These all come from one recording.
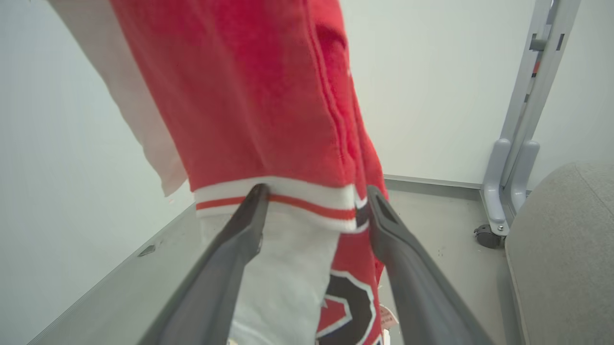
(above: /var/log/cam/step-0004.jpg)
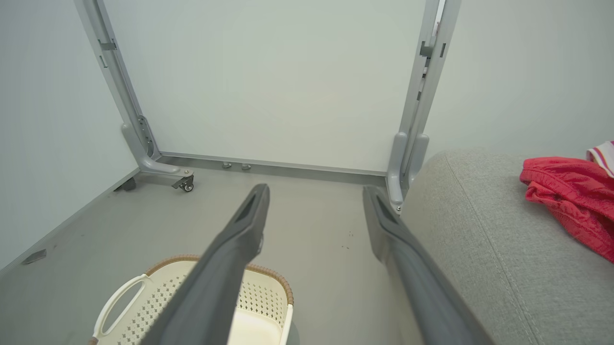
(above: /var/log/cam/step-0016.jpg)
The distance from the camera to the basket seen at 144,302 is 429 millimetres.
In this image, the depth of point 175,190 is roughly 893 millimetres.
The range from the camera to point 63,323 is 503 millimetres.
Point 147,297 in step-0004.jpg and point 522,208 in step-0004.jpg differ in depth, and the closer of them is point 522,208 in step-0004.jpg.
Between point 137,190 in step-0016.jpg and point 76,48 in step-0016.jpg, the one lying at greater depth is point 137,190 in step-0016.jpg.
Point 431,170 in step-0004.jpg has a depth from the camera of 764 millimetres.
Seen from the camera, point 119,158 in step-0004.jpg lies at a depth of 612 millimetres.
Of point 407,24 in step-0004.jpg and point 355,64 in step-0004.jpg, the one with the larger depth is point 355,64 in step-0004.jpg.
